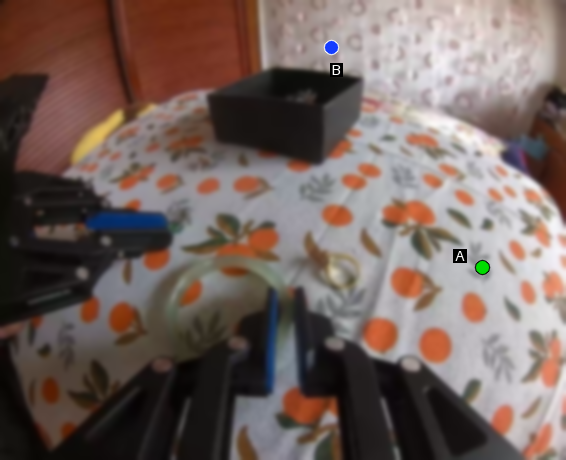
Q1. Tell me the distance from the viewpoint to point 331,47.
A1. Close to 63.3 in.

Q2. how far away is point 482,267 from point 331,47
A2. Somewhere around 85.7 in.

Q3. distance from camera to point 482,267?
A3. About 5.1 in from the camera.

